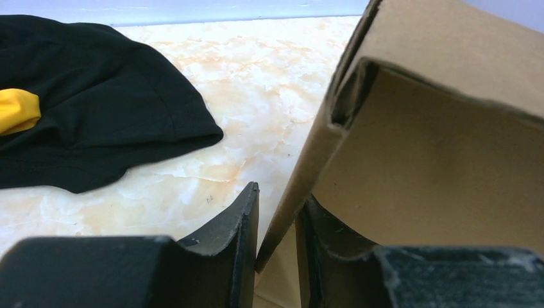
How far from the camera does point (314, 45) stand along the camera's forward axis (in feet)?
1.331

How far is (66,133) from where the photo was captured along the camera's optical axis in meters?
0.216

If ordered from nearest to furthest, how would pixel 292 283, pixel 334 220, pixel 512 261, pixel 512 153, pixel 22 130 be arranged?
pixel 512 261
pixel 334 220
pixel 512 153
pixel 292 283
pixel 22 130

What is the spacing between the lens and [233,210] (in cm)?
10.3

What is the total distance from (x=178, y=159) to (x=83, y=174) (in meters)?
0.070

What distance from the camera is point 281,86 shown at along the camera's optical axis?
331 mm

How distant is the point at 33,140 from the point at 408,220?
26.7 centimetres

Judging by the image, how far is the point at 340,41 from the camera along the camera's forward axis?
0.428m

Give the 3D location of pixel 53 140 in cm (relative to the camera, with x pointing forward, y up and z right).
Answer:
(21.3, 1.1, -17.4)

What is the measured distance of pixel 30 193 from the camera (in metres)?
0.198

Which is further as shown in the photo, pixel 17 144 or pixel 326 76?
pixel 326 76

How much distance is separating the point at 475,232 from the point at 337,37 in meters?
0.365

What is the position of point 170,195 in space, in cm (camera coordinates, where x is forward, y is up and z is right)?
(22.0, -3.3, -8.4)

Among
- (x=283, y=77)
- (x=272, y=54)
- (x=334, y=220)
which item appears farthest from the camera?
(x=272, y=54)

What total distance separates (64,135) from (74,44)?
0.349 ft

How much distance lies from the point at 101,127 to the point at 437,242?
263 mm

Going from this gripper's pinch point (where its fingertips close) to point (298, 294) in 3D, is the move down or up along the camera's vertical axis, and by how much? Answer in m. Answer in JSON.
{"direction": "down", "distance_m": 0.074}

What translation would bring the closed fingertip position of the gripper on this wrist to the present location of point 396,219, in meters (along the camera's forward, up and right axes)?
(0.007, -0.018, 0.068)

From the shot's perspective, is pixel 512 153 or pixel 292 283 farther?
pixel 292 283

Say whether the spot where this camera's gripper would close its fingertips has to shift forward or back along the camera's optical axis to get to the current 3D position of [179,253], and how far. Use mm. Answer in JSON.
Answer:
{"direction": "back", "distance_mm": 110}

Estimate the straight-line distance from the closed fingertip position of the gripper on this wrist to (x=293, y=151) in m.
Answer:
0.126

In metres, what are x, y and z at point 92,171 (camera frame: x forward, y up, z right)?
(0.208, -0.013, -0.139)

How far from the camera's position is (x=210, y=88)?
0.304 m

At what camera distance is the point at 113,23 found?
1.143 ft

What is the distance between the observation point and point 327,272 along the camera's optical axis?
6.2 centimetres

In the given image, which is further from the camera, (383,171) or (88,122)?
(88,122)

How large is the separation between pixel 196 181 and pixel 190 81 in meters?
0.128
